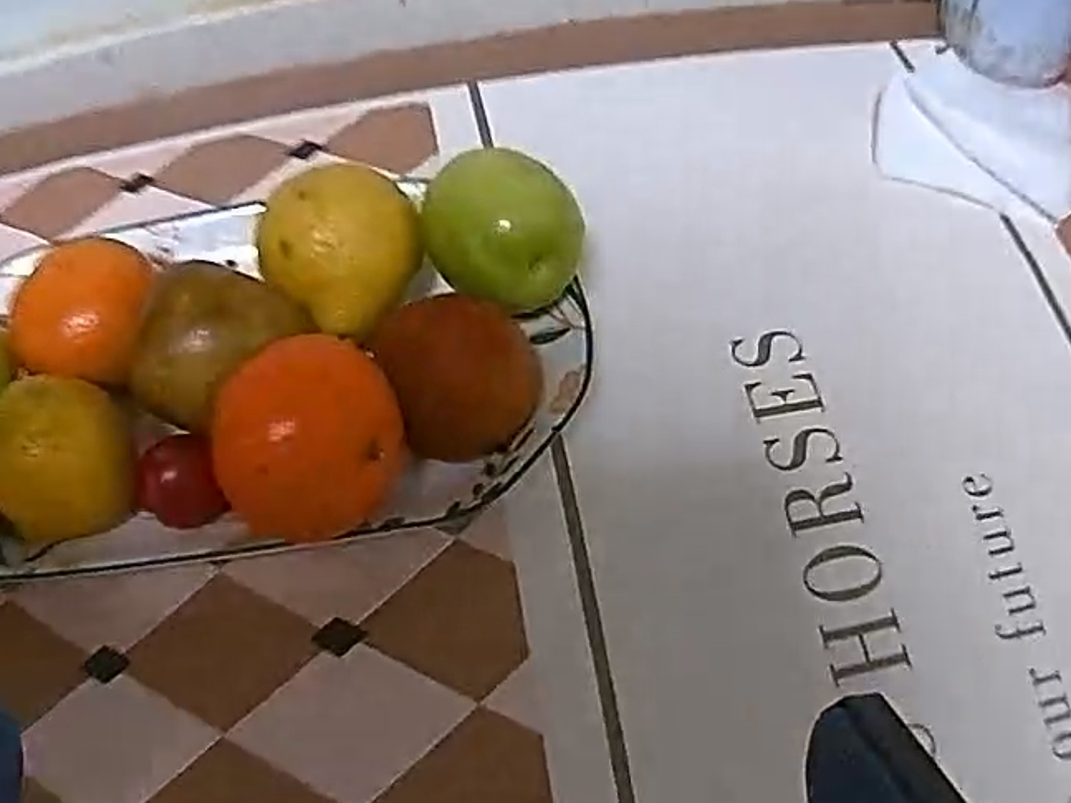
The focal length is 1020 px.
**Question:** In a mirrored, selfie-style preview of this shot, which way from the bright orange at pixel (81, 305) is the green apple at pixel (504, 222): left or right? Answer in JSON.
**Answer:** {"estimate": "left"}

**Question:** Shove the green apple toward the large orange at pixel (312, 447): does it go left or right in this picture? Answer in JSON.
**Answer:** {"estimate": "left"}

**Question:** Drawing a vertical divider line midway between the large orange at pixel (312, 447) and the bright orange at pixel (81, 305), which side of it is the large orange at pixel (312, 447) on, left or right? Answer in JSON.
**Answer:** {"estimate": "right"}

